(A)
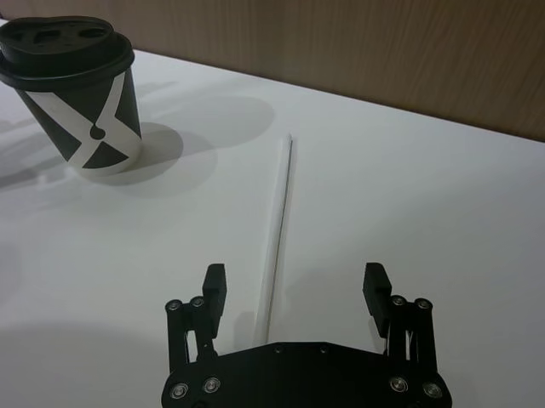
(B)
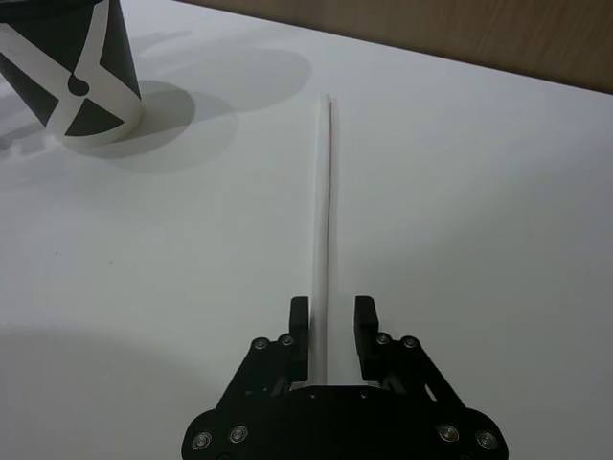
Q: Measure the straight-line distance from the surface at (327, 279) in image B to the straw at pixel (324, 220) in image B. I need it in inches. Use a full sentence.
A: From the surface at (327, 279) in image B to the straw at pixel (324, 220) in image B it is 1.6 inches.
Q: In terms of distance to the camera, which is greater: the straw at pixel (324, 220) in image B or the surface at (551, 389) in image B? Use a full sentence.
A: Comparing how far the straw at pixel (324, 220) in image B and the surface at (551, 389) in image B are from the camera, the farther is the straw at pixel (324, 220) in image B.
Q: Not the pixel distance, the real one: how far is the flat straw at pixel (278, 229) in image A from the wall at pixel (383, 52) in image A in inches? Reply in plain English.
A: Straight-line distance, the flat straw at pixel (278, 229) in image A to the wall at pixel (383, 52) in image A: 9.0 inches.
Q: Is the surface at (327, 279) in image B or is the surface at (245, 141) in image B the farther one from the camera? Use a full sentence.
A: Ranking the surface at (327, 279) in image B and the surface at (245, 141) in image B by depth, the farther comes out as the surface at (245, 141) in image B.
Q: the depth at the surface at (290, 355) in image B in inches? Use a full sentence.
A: In camera coordinates, the surface at (290, 355) in image B has a depth of 5.7 inches.
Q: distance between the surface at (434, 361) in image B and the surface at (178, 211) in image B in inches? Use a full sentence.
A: The estimated distance from the surface at (178, 211) in image B to the surface at (434, 361) in image B is 6.4 inches.
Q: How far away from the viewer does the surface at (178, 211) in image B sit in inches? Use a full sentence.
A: The surface at (178, 211) in image B appears at a camera distance of 8.8 inches.
